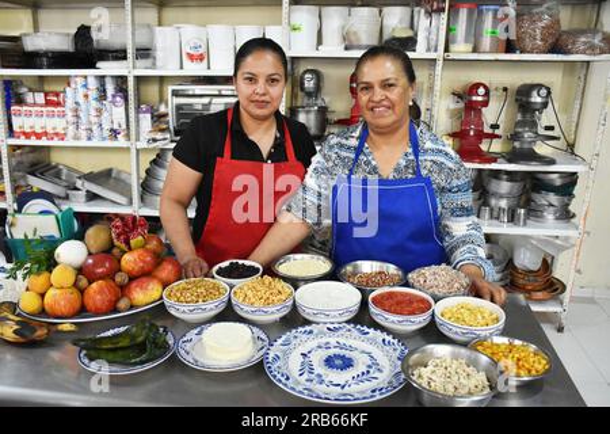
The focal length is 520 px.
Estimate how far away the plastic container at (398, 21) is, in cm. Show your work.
Endpoints: (385, 6), (385, 40)
Actual span ~ 22.5 cm
Apparent span = 40 - 6 = 34 px
Depth = focal length * actual span / apparent span = 520 * 22.5 / 34 = 344.1 cm
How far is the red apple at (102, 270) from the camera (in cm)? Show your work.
Endpoints: (80, 268), (120, 268)
Actual span ~ 12.6 cm
Apparent span = 120 - 80 = 40 px
Depth = focal length * actual span / apparent span = 520 * 12.6 / 40 = 163.8 cm
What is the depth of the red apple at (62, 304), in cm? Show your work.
Endpoints: (43, 302), (82, 302)
Actual span ~ 12.0 cm
Apparent span = 82 - 43 = 39 px
Depth = focal length * actual span / apparent span = 520 * 12.0 / 39 = 160.0 cm
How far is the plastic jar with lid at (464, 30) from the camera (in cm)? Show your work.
Endpoints: (463, 3), (460, 53)
Actual span ~ 32.7 cm
Apparent span = sqrt((463 - 460)**2 + (53 - 3)**2) = 50 px
Depth = focal length * actual span / apparent span = 520 * 32.7 / 50 = 340.1 cm
